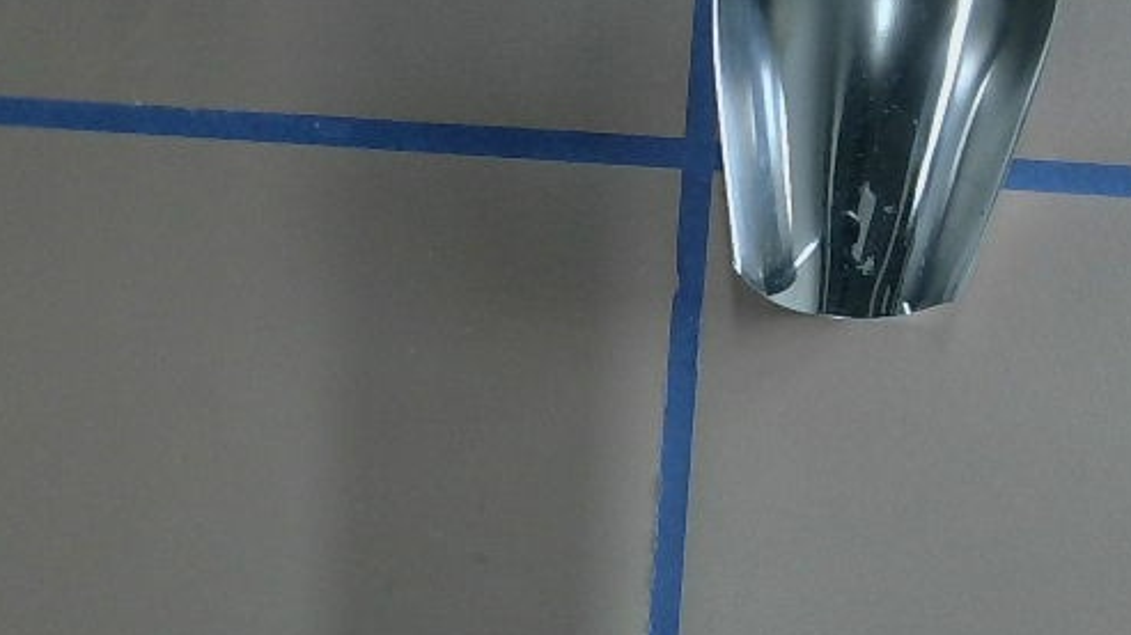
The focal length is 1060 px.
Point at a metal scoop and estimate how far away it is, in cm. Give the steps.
Position in the image: (879, 76)
Endpoints: (712, 24), (1051, 24)
Size in the image = 1051 − 712 = 339 px
Physical size ≈ 9.9 cm
Depth = focal length × physical size / size in the image = 1060 × 9.9 / 339 = 31.0 cm
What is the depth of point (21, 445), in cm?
36.3
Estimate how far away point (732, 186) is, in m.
0.32
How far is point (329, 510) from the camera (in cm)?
35.7
